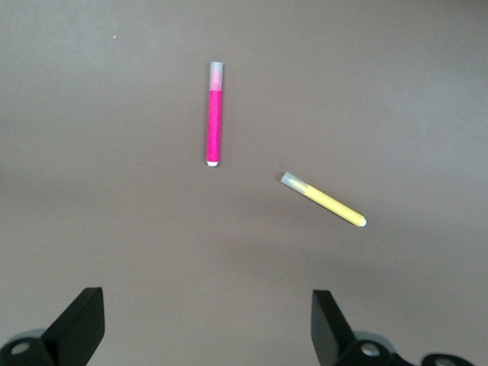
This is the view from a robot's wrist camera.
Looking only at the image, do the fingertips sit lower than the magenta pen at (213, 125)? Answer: Yes.
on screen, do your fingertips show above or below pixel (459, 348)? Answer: The fingertips appear above pixel (459, 348) in the camera image.
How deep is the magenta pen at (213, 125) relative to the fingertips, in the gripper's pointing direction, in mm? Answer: The forward offset of the magenta pen at (213, 125) from the gripper's fingertips along the tool axis is 309 mm.
